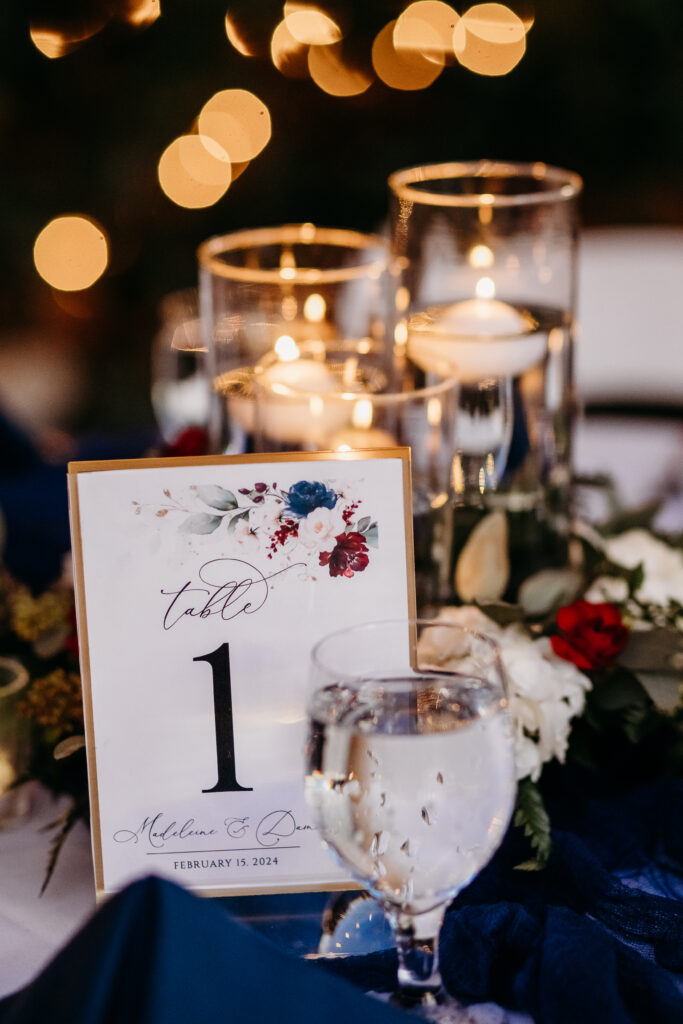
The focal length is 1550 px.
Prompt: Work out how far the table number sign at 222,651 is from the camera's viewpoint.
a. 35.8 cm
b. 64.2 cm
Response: b

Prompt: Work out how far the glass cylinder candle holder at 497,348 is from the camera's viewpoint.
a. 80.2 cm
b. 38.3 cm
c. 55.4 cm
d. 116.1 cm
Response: a

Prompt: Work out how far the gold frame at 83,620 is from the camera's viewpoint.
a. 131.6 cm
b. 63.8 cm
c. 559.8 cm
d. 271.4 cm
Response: b

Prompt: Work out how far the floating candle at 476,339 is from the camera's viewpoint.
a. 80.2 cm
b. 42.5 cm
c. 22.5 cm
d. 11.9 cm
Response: a

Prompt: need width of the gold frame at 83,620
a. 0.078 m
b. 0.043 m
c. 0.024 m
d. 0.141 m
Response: d

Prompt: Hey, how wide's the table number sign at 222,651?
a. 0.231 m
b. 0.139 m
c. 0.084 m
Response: b

